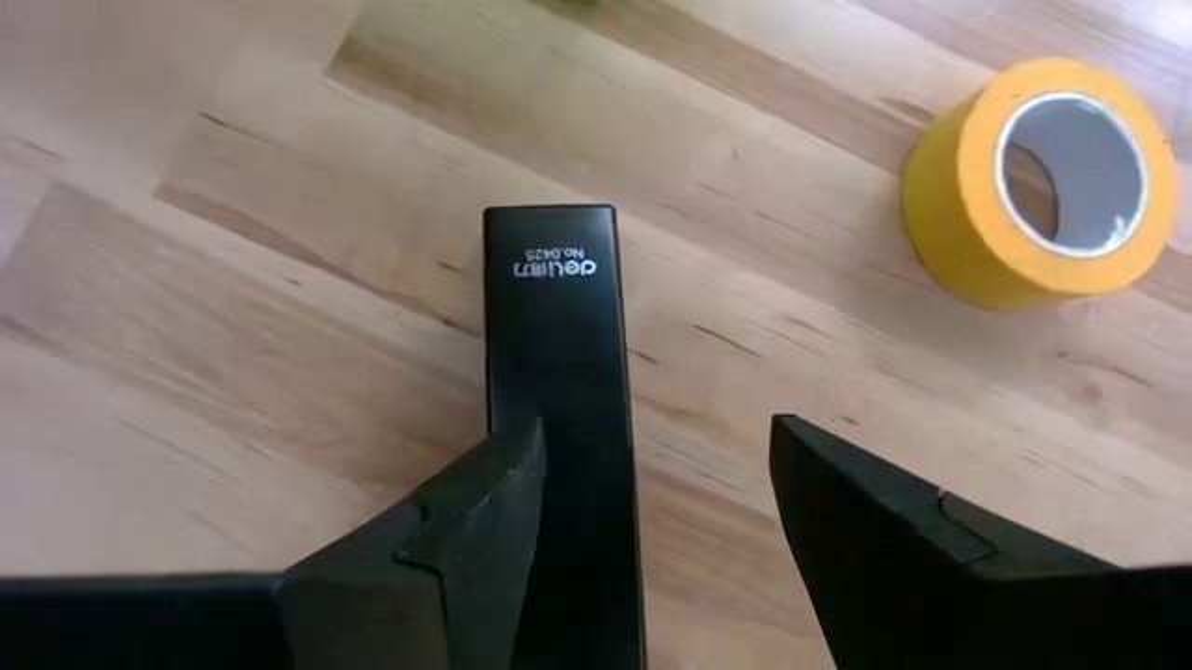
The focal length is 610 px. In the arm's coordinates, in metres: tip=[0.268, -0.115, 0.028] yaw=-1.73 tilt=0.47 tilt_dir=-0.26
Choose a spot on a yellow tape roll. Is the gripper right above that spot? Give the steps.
Yellow tape roll: at (1043, 177)
Going straight down, the gripper lands at: (639, 427)
Offset right in the image ≈ 0.120 m
Offset up in the image ≈ 0.072 m
Image right, in the arm's axes = (cos(yaw), sin(yaw)) = (cos(-1.73), sin(-1.73)) = (-0.159, -0.987)
Image up, in the arm's axes = (-sin(yaw), cos(yaw)) = (0.987, -0.159)
Move = offset right * image right + offset up * image up = 0.120 * (-0.159, -0.987) + 0.072 * (0.987, -0.159) = (0.052, -0.130) m
Target = tip + move = (0.268, -0.115) + (0.052, -0.130) = (0.320, -0.245) m
Distance to move = sqrt(0.052^2 + (-0.130)^2) = 0.140 m
Lined up (within 0.02 m)? 0.140 >= 0.02, so no
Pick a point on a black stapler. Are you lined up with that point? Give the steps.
Black stapler: at (557, 373)
Going straight down, the gripper lands at: (639, 427)
Offset right in the image ≈ -0.019 m
Offset up in the image ≈ 0.012 m
Image right, in the arm's axes = (cos(yaw), sin(yaw)) = (cos(-1.73), sin(-1.73)) = (-0.159, -0.987)
Image up, in the arm's axes = (-sin(yaw), cos(yaw)) = (0.987, -0.159)
Move = offset right * image right + offset up * image up = -0.019 * (-0.159, -0.987) + 0.012 * (0.987, -0.159) = (0.015, 0.017) m
Target = tip + move = (0.268, -0.115) + (0.015, 0.017) = (0.283, -0.098) m
Distance to move = sqrt(0.015^2 + 0.017^2) = 0.023 m
Lined up (within 0.02 m)? 0.023 >= 0.02, so no
